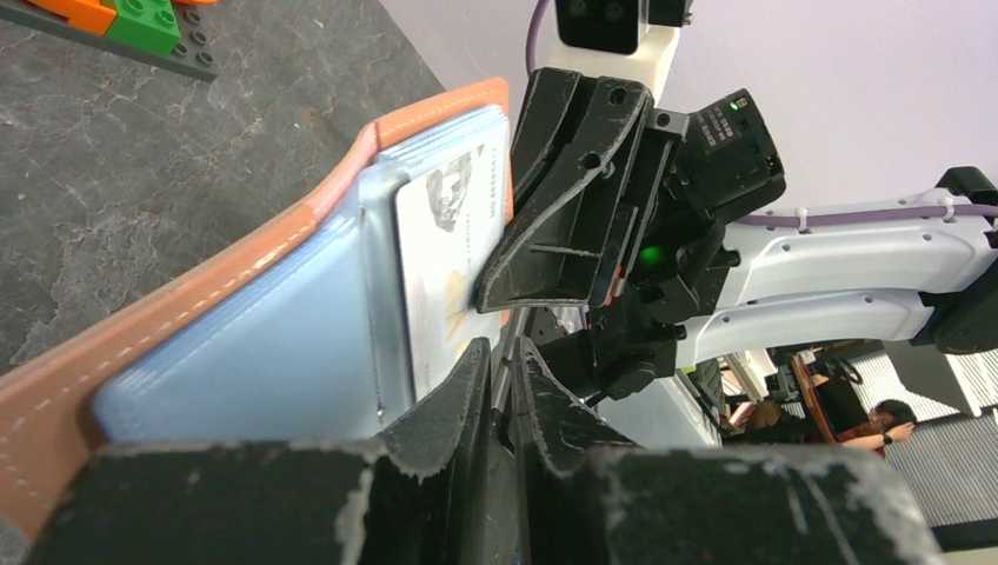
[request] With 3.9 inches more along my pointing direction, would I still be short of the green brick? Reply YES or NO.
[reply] YES.
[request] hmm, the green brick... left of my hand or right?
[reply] Going by the photo, left.
